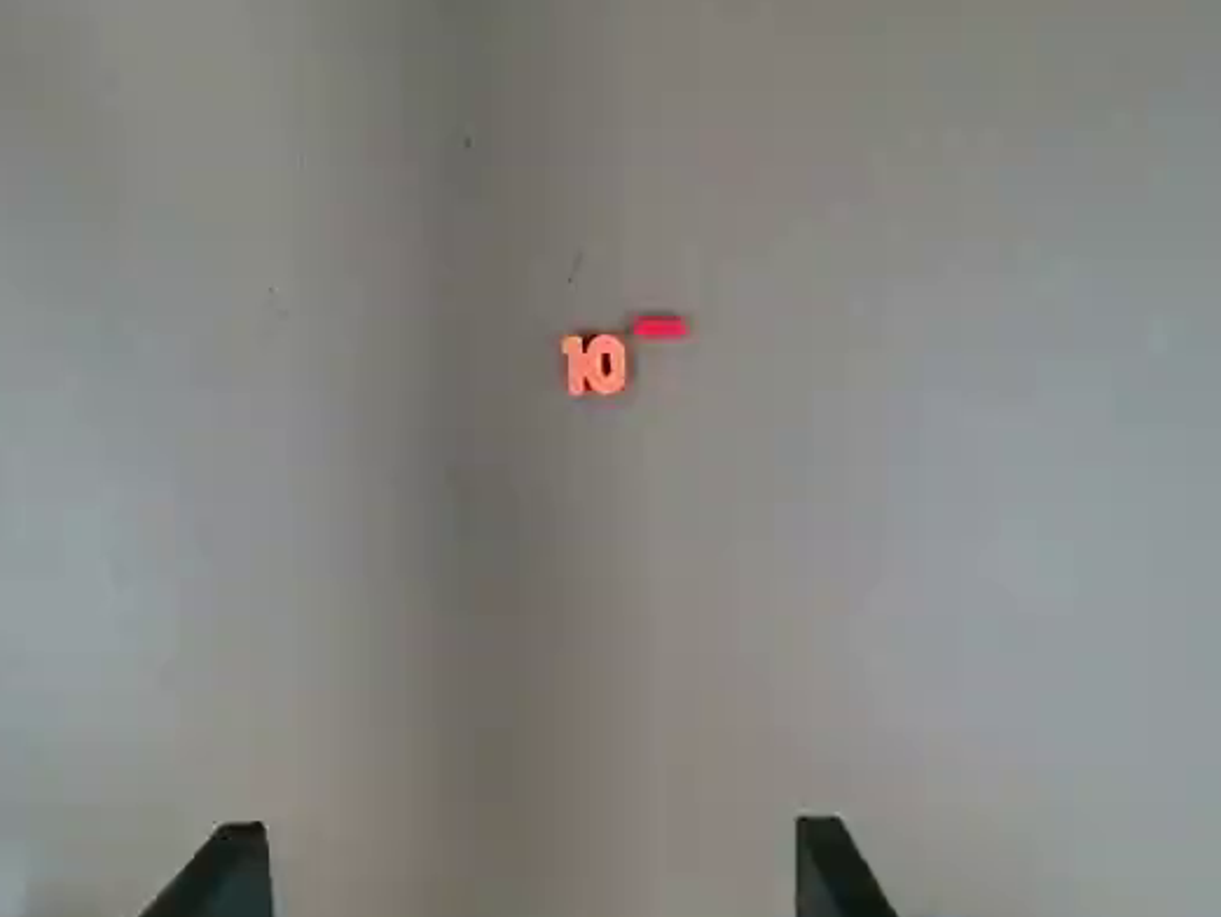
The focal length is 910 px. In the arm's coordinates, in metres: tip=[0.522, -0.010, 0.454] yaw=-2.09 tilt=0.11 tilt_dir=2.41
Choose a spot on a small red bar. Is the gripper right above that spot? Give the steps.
Small red bar: pixel (658, 326)
Spot straight below the gripper: (595, 435)
Offset right in the picture ≈ 0.040 m
Offset up in the picture ≈ 0.070 m
Picture right, in the arm's axes = (cos(yaw), sin(yaw)) = (cos(-2.09), sin(-2.09)) = (-0.496, -0.868)
Picture up, in the arm's axes = (-sin(yaw), cos(yaw)) = (0.868, -0.496)
Move = offset right · picture right + offset up · picture up = 0.040 · (-0.496, -0.868) + 0.070 · (0.868, -0.496) = (0.041, -0.069) m
New position = tip + move = (0.522, -0.010) + (0.041, -0.069) = (0.563, -0.079) m
Distance to move = √(0.041² + (-0.069)²) = 0.080 m
Lined up (within 0.02 m)? 0.080 ≥ 0.02, so no
